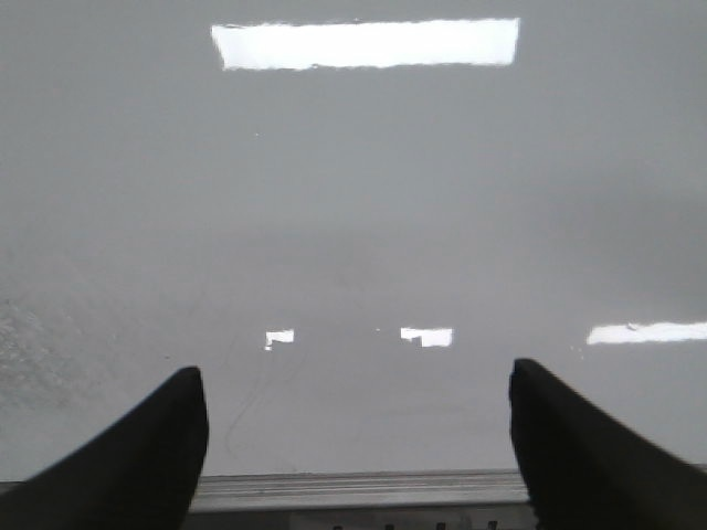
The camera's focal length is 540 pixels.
Query: Distance of pixel 410,253 from the lens?
1. 49.5 cm
2. 32.7 cm
Result: 2. 32.7 cm
Query: Range to pixel 2,142?
1. 46.2 cm
2. 32.7 cm
Result: 2. 32.7 cm
Query: Pixel 108,305 is how far from the camera?
1. 18.9 cm
2. 6.5 cm
3. 32.4 cm
4. 11.1 cm
Result: 3. 32.4 cm
Query: I'd like the distance from the camera to pixel 276,110.
1. 33.1 cm
2. 56.6 cm
Result: 1. 33.1 cm
Query: Find the distance between pixel 336,30 and the camera.
1. 33.4 cm
2. 68.5 cm
3. 16.3 cm
4. 140.6 cm
Result: 1. 33.4 cm
